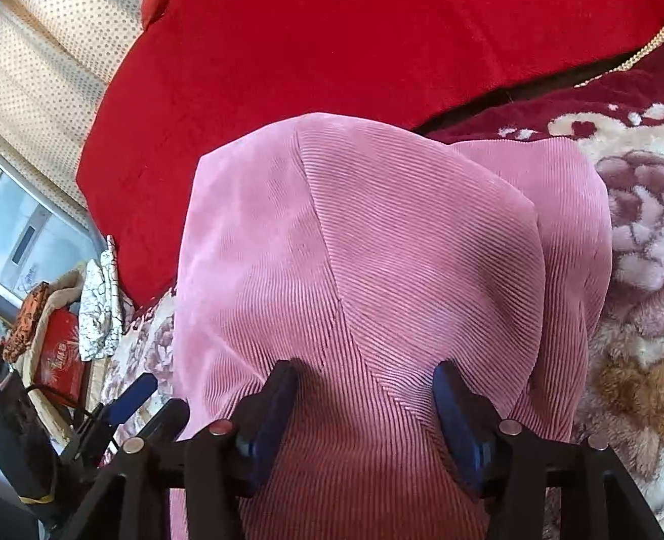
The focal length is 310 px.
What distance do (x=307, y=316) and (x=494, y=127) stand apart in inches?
8.77

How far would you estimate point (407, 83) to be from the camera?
0.908ft

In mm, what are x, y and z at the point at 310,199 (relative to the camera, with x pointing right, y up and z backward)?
(-10, 32, -137)

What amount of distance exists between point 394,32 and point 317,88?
115 millimetres

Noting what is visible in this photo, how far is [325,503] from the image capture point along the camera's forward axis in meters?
0.08

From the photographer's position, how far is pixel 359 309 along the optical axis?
0.374ft

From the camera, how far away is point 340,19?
27.9 centimetres

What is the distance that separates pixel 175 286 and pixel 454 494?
1.698 feet

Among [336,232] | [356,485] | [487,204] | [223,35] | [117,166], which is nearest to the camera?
[356,485]

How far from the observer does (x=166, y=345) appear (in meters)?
0.40

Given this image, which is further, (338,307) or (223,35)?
(223,35)

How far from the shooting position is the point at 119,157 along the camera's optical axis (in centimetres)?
59.0

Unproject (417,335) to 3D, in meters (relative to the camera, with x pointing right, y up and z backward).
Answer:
(0.030, -0.023, -0.105)

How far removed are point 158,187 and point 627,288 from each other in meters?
0.69

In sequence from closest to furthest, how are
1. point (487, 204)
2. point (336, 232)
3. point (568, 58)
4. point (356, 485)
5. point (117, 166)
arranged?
1. point (356, 485)
2. point (487, 204)
3. point (336, 232)
4. point (568, 58)
5. point (117, 166)

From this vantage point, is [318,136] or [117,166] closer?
[318,136]

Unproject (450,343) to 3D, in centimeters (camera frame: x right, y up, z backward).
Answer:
(4.1, -2.6, -10.1)

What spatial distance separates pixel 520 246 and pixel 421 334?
5.0 centimetres

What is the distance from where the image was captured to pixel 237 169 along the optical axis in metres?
0.17

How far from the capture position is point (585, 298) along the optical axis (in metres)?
0.10

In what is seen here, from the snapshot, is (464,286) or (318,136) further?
(318,136)

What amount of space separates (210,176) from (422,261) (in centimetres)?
15.3

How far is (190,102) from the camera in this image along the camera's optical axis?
0.43m
